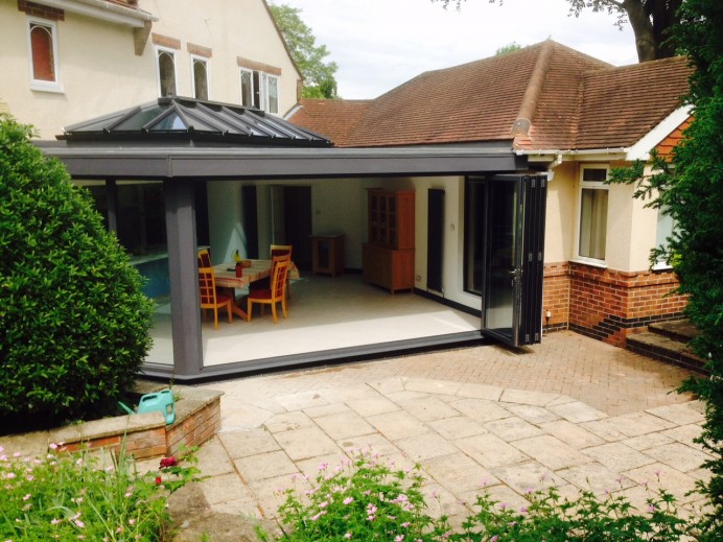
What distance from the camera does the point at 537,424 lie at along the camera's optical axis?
629cm

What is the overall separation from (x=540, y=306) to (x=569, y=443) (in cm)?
315

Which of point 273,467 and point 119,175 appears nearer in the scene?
point 273,467

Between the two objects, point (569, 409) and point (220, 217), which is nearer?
point (569, 409)

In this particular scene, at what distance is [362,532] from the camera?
10.3ft

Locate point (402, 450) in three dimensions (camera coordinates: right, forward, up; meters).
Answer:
(0.40, 5.68, -1.73)

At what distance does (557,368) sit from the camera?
8.23 m

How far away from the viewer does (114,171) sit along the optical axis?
7035mm

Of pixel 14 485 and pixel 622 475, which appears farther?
pixel 622 475

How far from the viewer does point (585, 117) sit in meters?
9.87

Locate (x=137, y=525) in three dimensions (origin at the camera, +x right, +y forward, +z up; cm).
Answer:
(-122, 321, -139)

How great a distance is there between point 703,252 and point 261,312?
29.4 feet

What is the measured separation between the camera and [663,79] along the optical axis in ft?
30.4

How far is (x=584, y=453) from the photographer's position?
18.4 feet

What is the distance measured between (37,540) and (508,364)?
656 centimetres

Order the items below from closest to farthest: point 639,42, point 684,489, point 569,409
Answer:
point 684,489 < point 569,409 < point 639,42

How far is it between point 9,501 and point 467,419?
440cm

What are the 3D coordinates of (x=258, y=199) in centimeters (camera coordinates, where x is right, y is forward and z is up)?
(-255, 1457, 176)

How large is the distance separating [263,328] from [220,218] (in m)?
4.43

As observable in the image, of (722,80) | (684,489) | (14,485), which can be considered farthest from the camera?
(684,489)

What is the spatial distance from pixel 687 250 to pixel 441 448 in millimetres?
3415

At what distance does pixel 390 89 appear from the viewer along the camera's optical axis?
17594mm

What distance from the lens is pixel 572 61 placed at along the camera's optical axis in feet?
37.8
